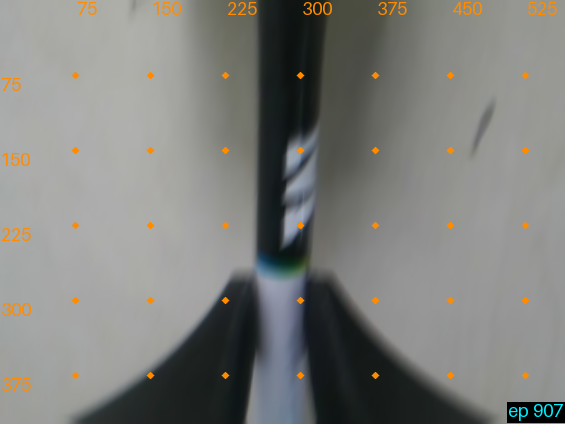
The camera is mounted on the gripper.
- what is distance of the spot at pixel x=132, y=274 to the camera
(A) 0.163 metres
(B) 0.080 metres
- A
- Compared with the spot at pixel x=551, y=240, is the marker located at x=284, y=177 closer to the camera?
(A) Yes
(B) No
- A
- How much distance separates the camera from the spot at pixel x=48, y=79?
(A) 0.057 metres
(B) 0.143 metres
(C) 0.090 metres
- B
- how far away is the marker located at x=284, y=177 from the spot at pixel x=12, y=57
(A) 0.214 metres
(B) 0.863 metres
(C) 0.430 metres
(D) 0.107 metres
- D
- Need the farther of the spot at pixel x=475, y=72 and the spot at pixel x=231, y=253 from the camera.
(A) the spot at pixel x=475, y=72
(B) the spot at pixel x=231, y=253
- B
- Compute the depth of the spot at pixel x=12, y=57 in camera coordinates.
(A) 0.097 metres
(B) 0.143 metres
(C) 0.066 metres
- B
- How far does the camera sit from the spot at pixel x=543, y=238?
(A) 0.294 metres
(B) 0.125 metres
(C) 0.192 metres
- B
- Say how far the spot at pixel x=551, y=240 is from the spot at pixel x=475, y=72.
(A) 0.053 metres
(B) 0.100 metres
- A
